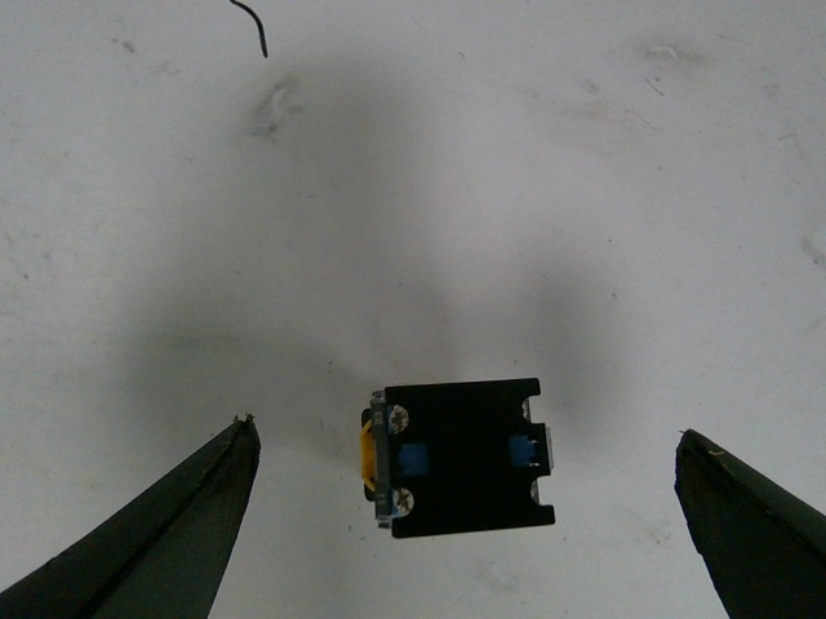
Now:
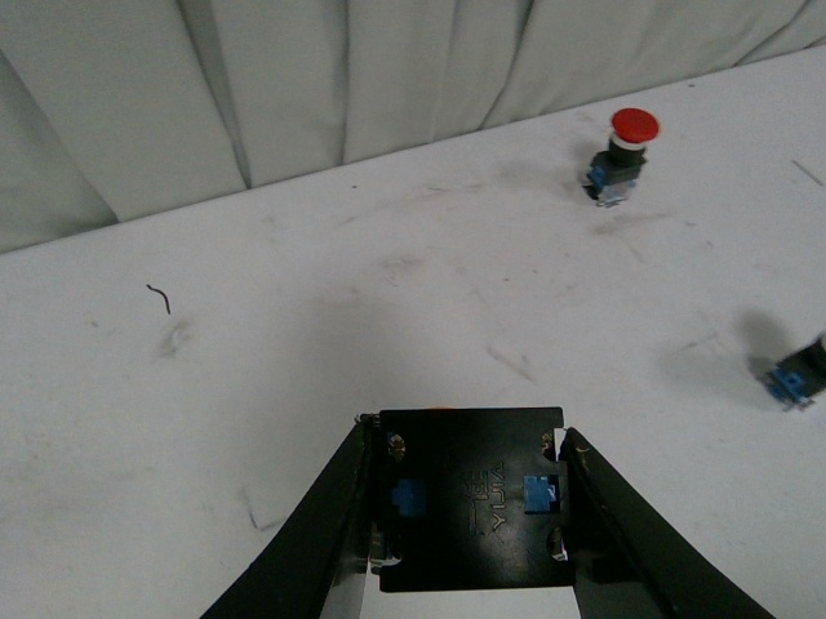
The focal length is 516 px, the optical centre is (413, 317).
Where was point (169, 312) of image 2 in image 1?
[266, 53]
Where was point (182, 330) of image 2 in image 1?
[289, 93]
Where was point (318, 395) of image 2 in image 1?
[522, 263]
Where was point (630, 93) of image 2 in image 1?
out of view
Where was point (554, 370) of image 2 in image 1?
out of view
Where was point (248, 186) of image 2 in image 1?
out of view
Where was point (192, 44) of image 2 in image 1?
out of view
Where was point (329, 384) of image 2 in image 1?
[542, 248]
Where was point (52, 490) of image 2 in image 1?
[55, 343]
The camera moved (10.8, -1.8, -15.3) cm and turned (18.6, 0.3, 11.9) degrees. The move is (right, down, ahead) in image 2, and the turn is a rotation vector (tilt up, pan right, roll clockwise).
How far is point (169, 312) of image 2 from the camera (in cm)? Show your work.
Match in image 1: (266, 53)
Lens distortion: small
Without the rotation = (266, 53) rotated by (-18.6, -0.3, -11.9) degrees = (246, 270)
Shift in x = 246 − 169 = 77 px
Pixels from centre = 246 − 413 = -167 px
Depth = (focal length × move right − pixels from centre × move ahead) ÷ shift = (516 × 10.8 − (-167) × (-15.3)) ÷ 77 = (5572.8 − 2555.1) ÷ 77 = 3017.7 ÷ 77 = 39.2 cm
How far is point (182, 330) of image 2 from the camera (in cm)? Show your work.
Match in image 1: (289, 93)
Lens distortion: small
Without the rotation = (289, 93) rotated by (-18.6, -0.3, -11.9) degrees = (271, 299)
Shift in x = 271 − 182 = 89 px
Pixels from centre = 271 − 413 = -142 px
Depth = (focal length × move right − pixels from centre × move ahead) ÷ shift = (516 × 10.8 − (-142) × (-15.3)) ÷ 89 = (5572.8 − 2172.6) ÷ 89 = 3400.2 ÷ 89 = 38.2 cm
